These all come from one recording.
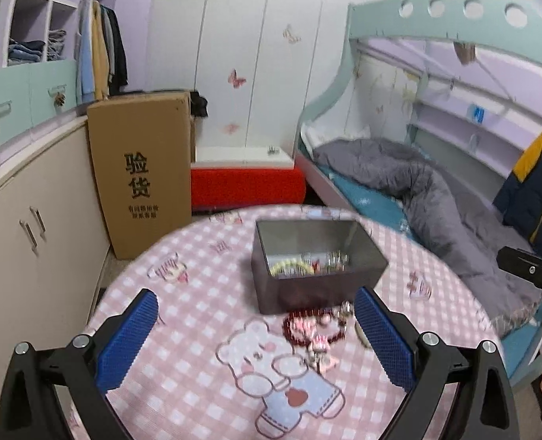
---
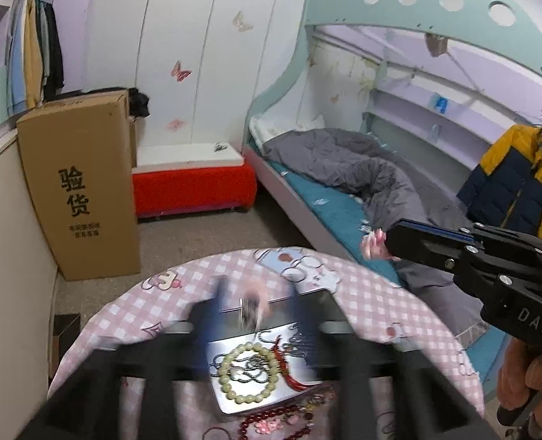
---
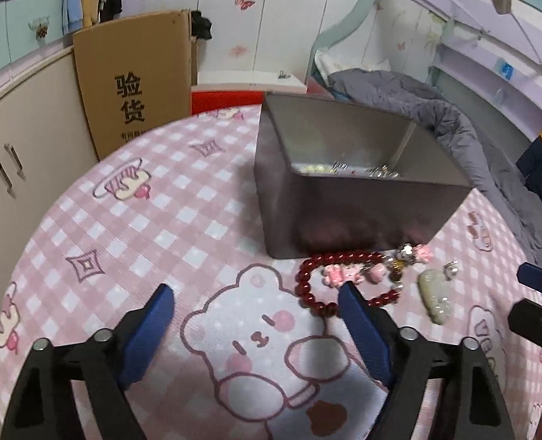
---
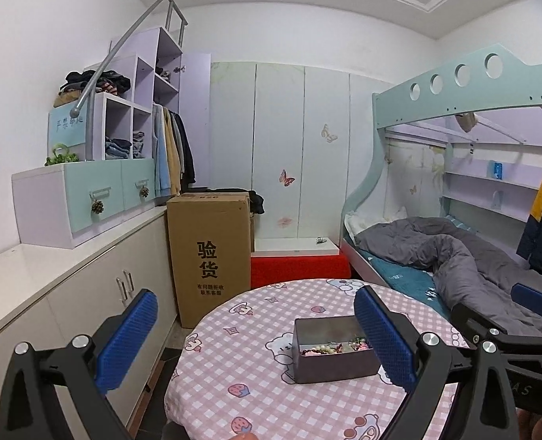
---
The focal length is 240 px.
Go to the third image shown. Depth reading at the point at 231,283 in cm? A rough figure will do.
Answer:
13
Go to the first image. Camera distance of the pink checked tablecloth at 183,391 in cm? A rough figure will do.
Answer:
17
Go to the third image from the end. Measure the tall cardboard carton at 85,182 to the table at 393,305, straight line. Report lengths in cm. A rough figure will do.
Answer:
101
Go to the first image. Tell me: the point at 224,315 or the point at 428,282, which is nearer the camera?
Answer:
point at 224,315
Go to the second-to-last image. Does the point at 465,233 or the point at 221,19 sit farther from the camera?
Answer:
point at 221,19
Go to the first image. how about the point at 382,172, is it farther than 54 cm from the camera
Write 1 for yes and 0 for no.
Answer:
1
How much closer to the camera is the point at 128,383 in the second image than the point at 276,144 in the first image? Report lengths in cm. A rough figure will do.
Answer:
162
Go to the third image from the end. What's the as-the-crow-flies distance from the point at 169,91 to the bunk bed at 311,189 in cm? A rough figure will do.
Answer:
104
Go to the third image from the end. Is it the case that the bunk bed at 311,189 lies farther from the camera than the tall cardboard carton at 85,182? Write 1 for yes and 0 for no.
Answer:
1
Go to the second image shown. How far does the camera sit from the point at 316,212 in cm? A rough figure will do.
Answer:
108
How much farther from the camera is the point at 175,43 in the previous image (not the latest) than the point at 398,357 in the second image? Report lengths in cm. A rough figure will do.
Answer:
57
